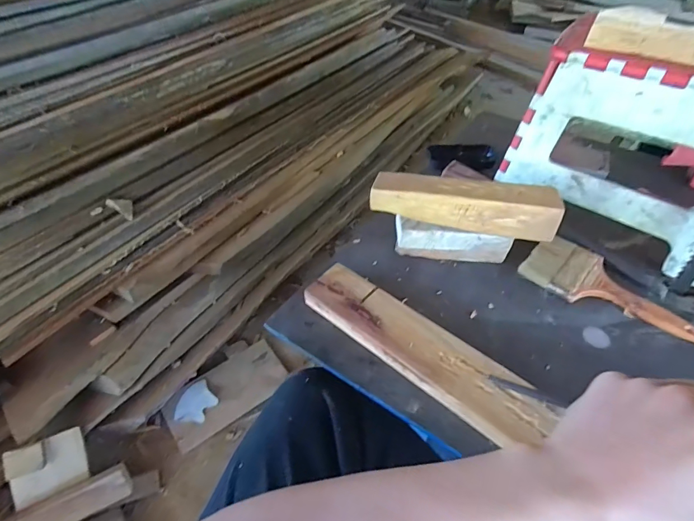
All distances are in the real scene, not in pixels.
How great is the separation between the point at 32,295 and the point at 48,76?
56.4 cm

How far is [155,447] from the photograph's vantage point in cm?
108.6

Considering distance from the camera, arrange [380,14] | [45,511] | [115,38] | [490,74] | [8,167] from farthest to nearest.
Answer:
[490,74] → [380,14] → [115,38] → [8,167] → [45,511]

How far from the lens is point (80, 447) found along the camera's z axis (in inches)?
36.02

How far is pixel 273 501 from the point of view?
10.96 inches

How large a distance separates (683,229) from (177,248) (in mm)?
1117

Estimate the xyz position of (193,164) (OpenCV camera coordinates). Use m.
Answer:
(-0.489, -0.307, 1.246)

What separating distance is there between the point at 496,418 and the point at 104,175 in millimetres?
1162

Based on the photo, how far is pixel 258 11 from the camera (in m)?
1.39

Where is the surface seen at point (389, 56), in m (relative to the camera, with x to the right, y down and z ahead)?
(0.195, -0.927, 1.770)

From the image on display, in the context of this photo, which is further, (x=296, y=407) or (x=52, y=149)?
(x=52, y=149)

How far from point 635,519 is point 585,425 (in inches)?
1.97

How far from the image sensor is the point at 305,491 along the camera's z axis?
28.0cm

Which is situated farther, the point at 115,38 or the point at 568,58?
the point at 115,38

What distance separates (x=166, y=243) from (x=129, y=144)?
0.29 metres

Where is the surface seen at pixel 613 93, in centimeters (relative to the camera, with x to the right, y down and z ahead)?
(30.1, -18.8, 44.0)

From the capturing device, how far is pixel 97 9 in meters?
1.04

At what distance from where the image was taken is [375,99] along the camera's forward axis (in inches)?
66.74

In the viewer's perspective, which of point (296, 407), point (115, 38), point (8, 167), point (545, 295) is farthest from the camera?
point (115, 38)

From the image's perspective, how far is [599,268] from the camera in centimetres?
47.2

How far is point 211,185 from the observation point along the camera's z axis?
122.9 cm

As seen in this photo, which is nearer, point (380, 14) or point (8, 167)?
point (8, 167)

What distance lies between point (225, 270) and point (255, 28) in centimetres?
82.8
